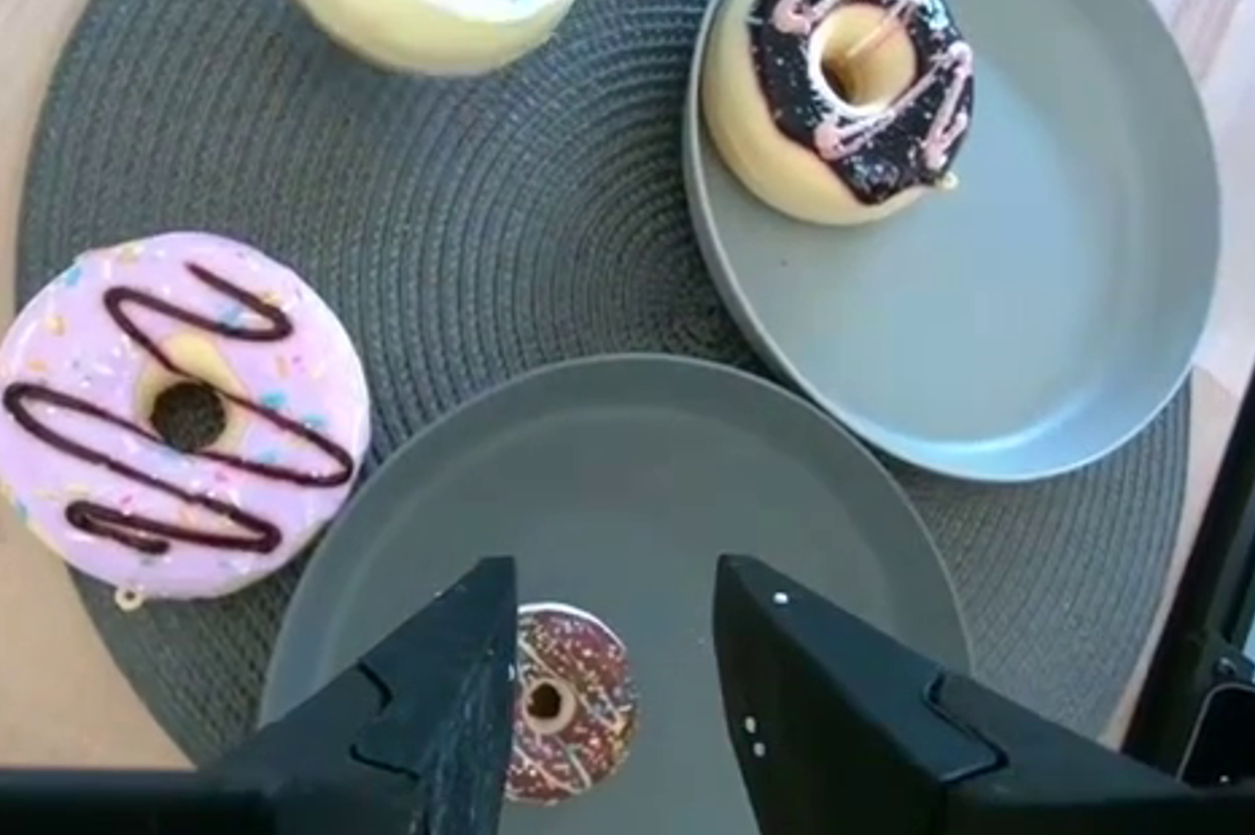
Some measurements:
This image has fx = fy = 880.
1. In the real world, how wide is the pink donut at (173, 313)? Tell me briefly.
0.078 m
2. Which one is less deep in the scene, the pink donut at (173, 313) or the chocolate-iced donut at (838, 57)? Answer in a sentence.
That would be the pink donut.
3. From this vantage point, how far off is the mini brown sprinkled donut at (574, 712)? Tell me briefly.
0.217 m, roughly.
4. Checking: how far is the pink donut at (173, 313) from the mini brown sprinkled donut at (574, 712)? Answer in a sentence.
That's roughly 0.134 m.
